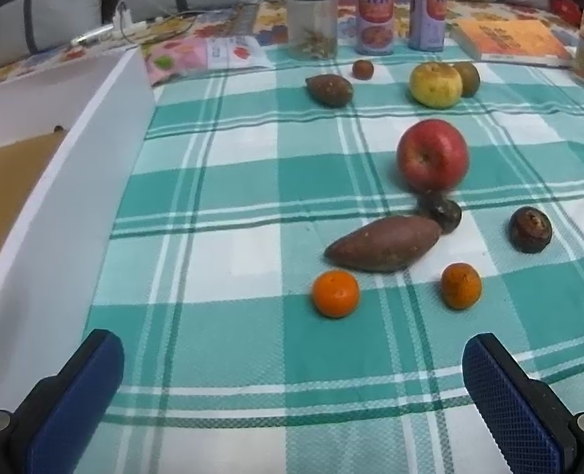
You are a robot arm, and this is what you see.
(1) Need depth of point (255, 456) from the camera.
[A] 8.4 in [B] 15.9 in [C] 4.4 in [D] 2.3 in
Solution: [A] 8.4 in
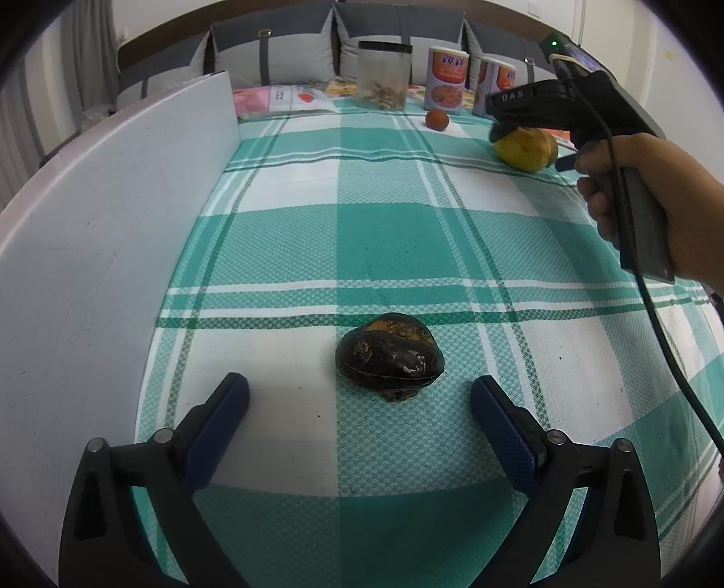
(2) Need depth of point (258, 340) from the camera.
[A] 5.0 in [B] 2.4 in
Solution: [A] 5.0 in
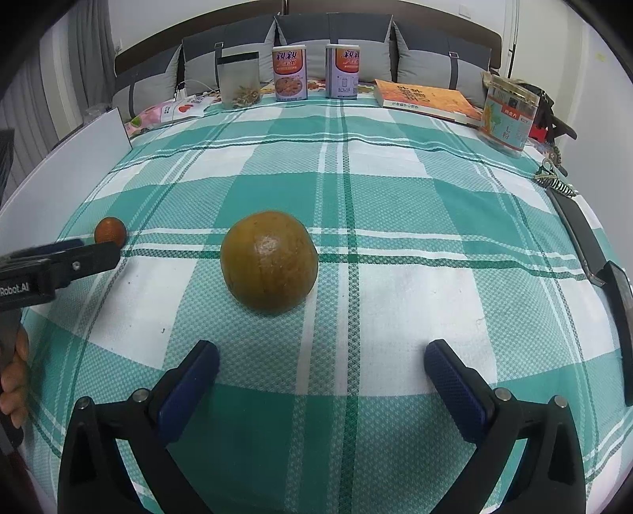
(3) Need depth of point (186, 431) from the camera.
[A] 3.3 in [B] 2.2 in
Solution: [A] 3.3 in
